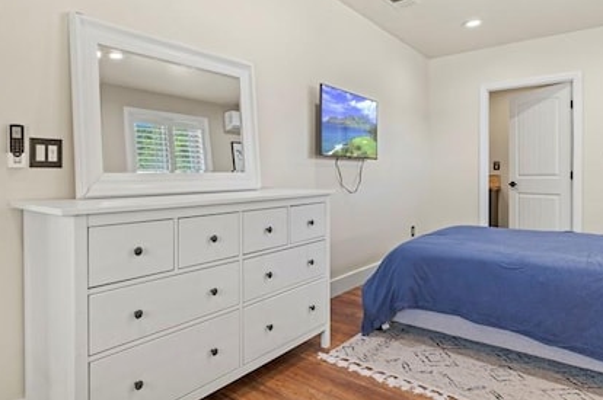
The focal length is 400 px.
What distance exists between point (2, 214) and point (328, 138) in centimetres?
225

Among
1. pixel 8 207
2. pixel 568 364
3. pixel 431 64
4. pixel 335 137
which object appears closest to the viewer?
pixel 8 207

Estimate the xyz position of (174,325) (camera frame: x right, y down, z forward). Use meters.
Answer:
(-0.51, 0.49, 1.58)

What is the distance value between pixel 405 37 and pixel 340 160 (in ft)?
6.31

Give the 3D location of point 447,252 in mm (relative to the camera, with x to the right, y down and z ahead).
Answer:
(865, 305, 2466)

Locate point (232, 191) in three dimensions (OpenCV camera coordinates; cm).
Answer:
(-42, -6, 232)

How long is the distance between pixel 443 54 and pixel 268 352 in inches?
173

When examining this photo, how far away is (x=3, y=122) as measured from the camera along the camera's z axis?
1.47 meters

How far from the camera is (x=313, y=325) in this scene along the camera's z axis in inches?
94.5

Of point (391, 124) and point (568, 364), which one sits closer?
point (568, 364)

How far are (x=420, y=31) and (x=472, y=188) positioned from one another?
1.99m

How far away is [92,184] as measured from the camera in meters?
1.68

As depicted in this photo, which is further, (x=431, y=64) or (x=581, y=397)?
(x=431, y=64)

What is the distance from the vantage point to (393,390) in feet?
6.68

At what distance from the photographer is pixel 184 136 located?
6.86ft

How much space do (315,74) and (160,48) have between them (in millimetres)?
1469

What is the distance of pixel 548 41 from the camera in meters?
4.44

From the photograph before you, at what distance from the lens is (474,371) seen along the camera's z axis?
7.44 feet

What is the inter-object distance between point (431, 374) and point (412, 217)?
9.46 ft

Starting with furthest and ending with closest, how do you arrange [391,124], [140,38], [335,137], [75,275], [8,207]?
[391,124]
[335,137]
[140,38]
[8,207]
[75,275]

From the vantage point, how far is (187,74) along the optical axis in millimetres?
2116

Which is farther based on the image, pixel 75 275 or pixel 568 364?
pixel 568 364

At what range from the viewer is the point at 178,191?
203cm
